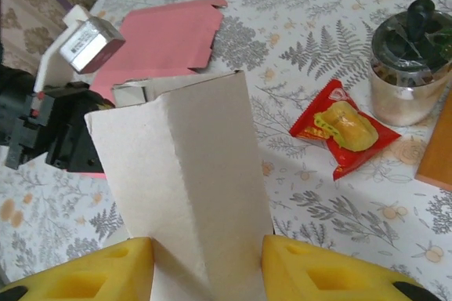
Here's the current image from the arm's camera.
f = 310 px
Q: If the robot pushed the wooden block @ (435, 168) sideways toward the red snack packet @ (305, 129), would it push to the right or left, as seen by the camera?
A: Left
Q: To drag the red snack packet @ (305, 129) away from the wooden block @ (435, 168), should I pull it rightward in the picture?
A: No
